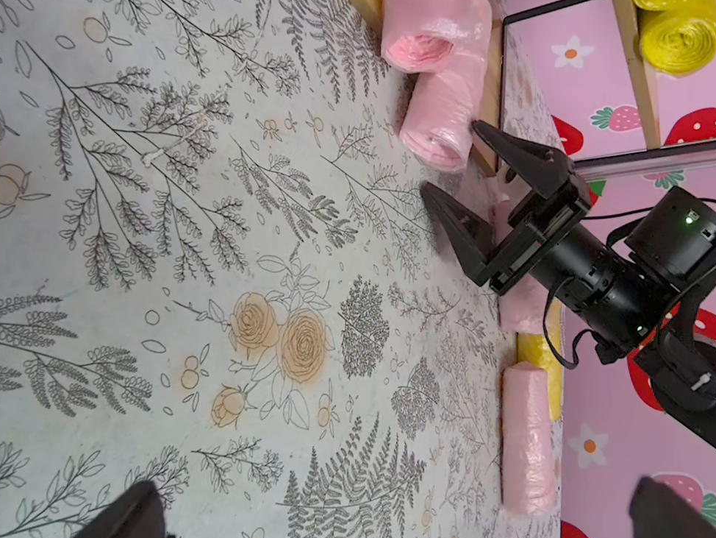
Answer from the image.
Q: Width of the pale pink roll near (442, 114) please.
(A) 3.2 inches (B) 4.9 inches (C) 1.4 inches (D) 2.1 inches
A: D
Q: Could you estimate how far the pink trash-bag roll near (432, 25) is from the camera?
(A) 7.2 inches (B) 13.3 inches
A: B
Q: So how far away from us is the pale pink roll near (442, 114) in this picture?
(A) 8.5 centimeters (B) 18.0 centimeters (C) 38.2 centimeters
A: C
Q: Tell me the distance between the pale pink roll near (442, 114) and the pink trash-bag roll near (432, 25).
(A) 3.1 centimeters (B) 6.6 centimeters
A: B
